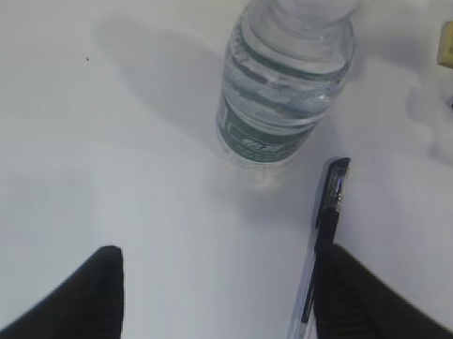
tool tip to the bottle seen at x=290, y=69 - 102 millimetres
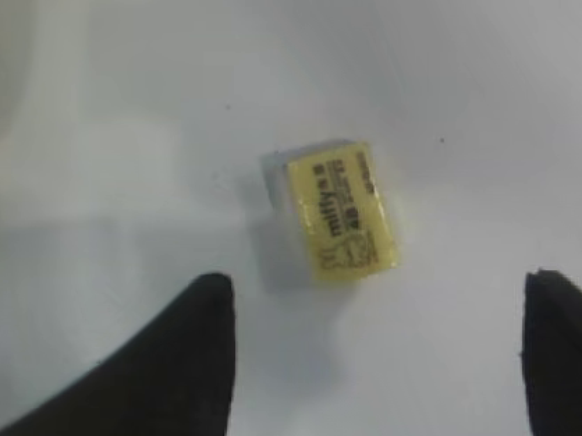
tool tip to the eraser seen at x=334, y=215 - 51 millimetres
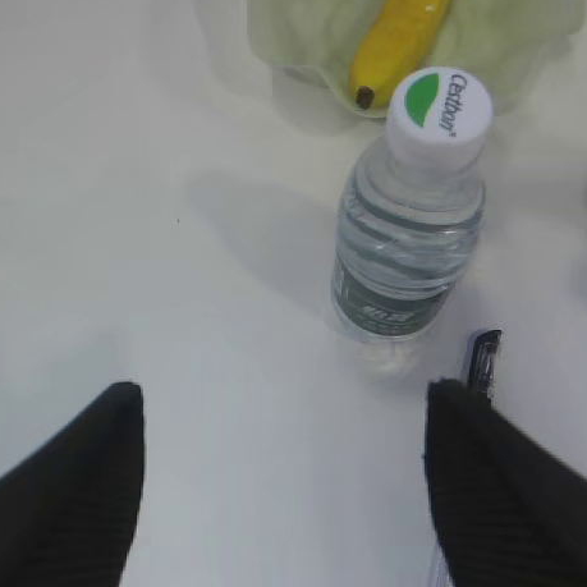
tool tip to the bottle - 129 millimetres
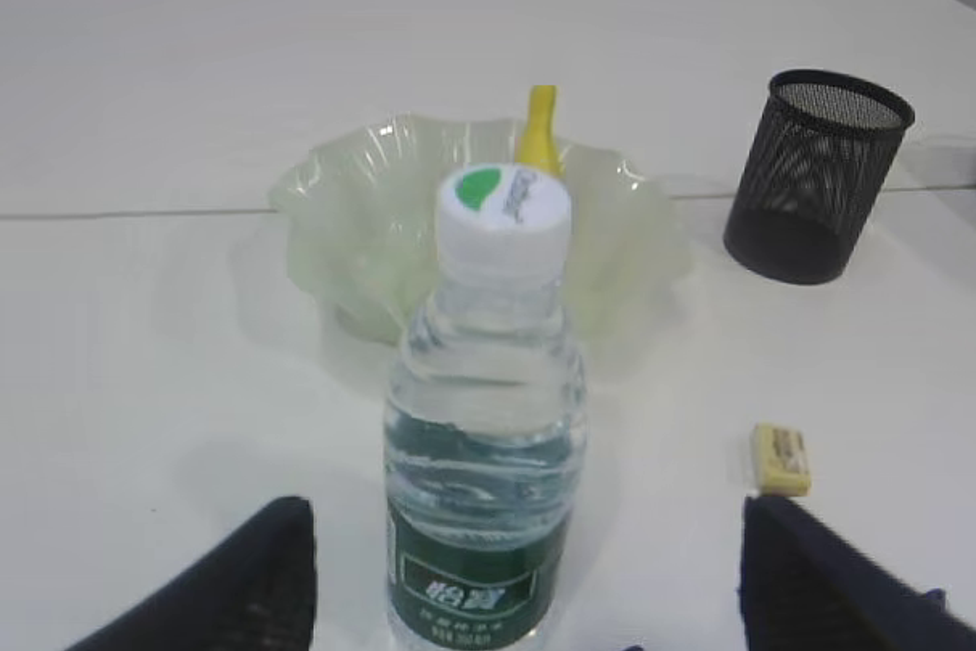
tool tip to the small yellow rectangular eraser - 269 millimetres
